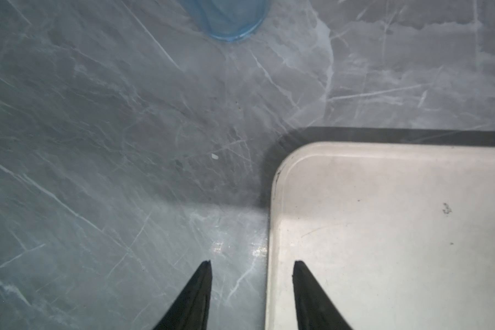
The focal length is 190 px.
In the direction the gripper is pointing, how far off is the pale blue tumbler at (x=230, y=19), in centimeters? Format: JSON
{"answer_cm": 10.5}

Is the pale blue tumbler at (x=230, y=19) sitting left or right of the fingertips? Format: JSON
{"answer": "left"}

